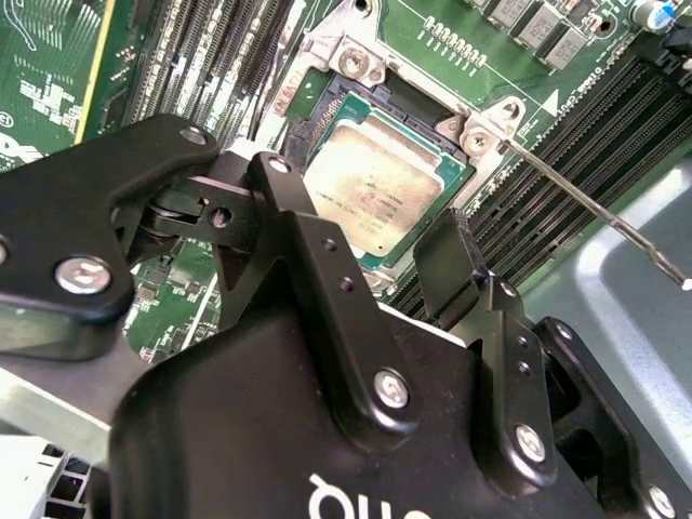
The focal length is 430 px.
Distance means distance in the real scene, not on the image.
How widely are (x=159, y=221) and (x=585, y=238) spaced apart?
6.10 inches

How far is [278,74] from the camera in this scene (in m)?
0.130

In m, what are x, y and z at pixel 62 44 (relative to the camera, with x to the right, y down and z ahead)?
(-0.084, -0.063, 0.126)

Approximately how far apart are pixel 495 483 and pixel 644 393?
8.9 cm

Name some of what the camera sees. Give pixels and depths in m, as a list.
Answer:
- cpu (373, 178): 0.144 m
- thin lever rod (595, 208): 0.103 m

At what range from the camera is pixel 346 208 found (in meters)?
0.151

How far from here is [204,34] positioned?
0.122 metres

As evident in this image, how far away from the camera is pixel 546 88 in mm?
133

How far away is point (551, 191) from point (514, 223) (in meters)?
0.017

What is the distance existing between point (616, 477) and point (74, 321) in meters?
0.108

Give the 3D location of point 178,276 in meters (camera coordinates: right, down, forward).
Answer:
(-0.070, 0.008, 0.182)

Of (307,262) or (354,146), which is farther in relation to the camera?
(354,146)

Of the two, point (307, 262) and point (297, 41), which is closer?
point (307, 262)

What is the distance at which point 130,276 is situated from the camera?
0.066m

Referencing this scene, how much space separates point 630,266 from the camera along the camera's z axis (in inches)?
6.11

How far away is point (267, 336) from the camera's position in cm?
7.1

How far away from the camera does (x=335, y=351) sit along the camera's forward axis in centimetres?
6.9

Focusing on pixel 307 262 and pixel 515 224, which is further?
pixel 515 224
